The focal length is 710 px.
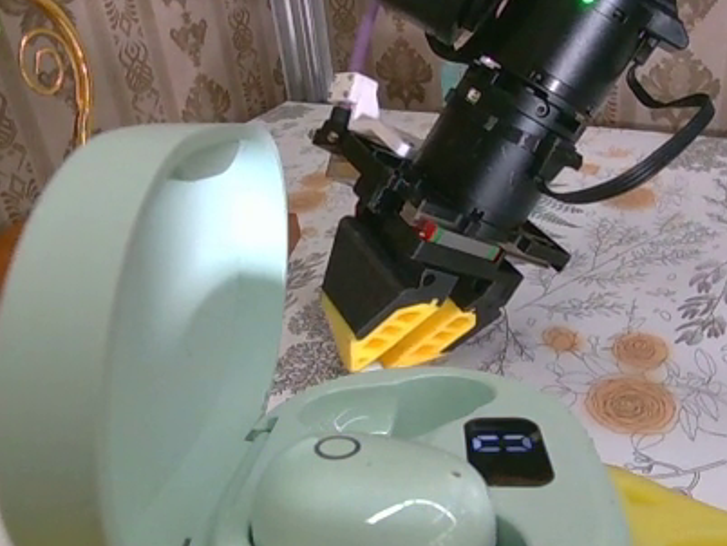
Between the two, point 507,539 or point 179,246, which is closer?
point 507,539

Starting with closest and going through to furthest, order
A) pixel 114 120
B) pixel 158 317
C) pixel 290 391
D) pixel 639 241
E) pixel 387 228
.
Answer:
pixel 158 317
pixel 387 228
pixel 290 391
pixel 639 241
pixel 114 120

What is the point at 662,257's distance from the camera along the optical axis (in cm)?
41.2

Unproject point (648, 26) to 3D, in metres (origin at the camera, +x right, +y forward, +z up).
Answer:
(0.108, 0.257, 0.093)

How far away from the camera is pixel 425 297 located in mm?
296

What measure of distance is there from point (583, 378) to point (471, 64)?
155 millimetres

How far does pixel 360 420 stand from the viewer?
0.09 meters

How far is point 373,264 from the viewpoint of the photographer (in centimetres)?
30.0

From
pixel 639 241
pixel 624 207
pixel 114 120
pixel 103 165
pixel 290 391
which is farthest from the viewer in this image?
pixel 114 120

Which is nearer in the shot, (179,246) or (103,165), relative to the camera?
(103,165)

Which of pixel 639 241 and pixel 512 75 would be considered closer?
pixel 512 75

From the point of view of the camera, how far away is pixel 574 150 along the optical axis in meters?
0.28

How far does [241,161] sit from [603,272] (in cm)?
35.8

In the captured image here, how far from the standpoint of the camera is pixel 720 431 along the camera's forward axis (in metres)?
0.29

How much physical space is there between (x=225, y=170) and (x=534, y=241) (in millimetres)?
243

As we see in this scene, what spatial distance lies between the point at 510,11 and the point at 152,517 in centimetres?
25.5

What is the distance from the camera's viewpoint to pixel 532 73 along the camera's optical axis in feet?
0.87

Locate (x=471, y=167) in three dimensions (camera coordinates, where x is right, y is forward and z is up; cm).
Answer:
(4.4, 28.2, 4.3)

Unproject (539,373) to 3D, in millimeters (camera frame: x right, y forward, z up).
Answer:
(85, 337, -48)

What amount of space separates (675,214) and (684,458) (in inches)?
8.82

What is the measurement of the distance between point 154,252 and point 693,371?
0.31m

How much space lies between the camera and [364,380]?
0.09 metres

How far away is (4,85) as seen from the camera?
1.726 feet
